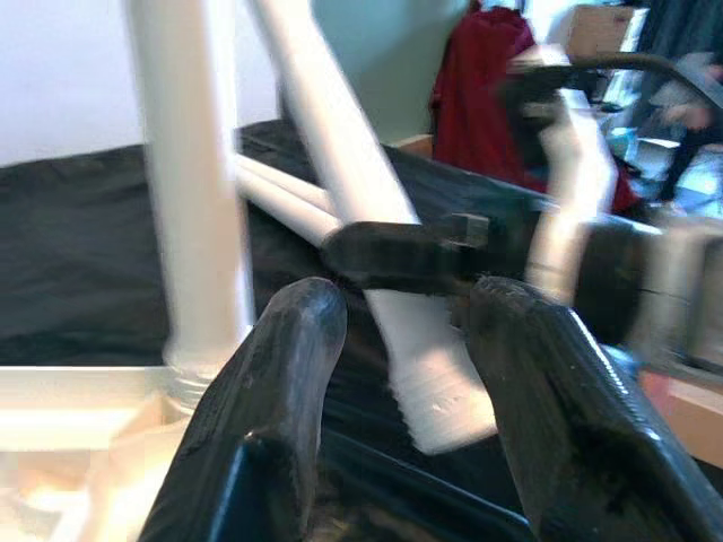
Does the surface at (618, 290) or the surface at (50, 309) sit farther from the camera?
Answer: surface at (50, 309)
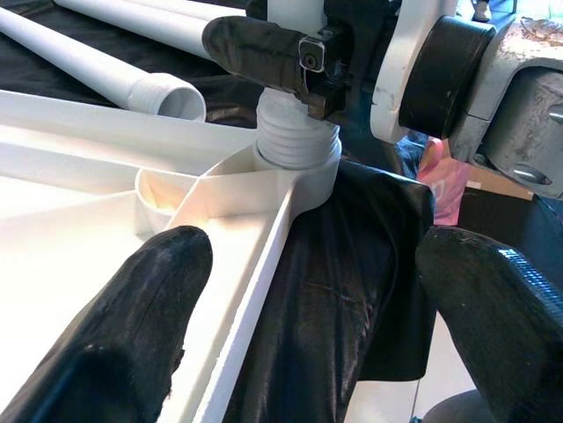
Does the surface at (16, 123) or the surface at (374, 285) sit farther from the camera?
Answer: surface at (16, 123)
